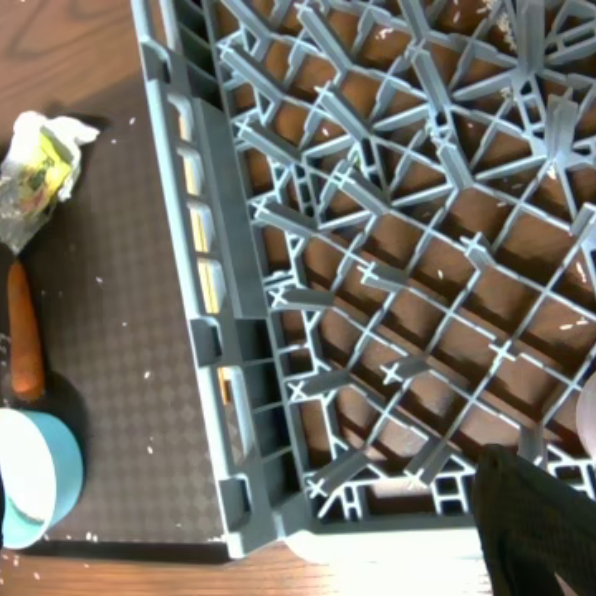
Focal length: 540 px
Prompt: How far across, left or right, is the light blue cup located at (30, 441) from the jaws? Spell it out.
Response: Left: eight inches.

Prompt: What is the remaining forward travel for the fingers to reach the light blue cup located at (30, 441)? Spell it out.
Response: Twelve inches.

